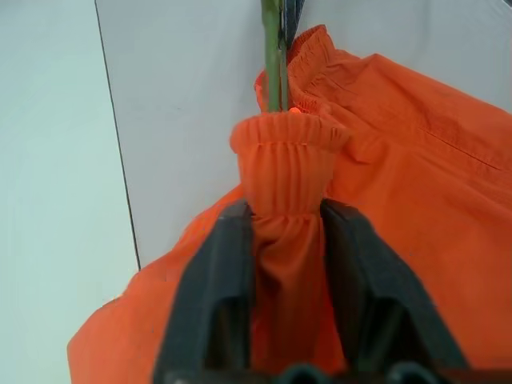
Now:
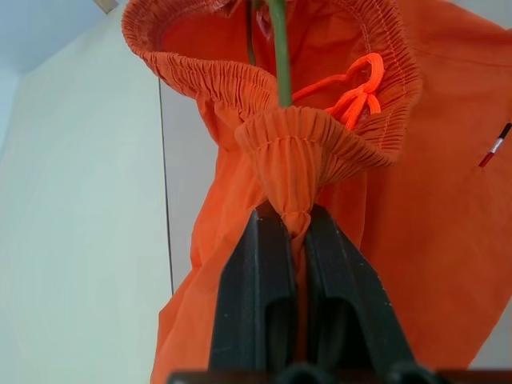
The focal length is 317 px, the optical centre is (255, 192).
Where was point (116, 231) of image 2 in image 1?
[57, 242]
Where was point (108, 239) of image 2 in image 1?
[47, 252]
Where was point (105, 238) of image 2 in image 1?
[43, 251]
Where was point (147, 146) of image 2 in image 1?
[90, 140]
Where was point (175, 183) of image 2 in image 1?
[131, 184]
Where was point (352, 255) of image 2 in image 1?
on the gripper
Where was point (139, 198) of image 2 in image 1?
[85, 201]
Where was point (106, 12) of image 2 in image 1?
out of view
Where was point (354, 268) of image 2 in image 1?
on the gripper
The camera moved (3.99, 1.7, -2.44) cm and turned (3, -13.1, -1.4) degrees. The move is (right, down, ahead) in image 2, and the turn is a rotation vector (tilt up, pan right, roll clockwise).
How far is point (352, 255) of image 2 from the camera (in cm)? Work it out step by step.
Match in image 1: it moves with the camera, so can't triangulate
Estimated depth ~ 6.8 cm
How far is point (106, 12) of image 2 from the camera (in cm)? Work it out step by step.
Match in image 1: out of view, so can't triangulate
Estimated depth ~ 65.7 cm
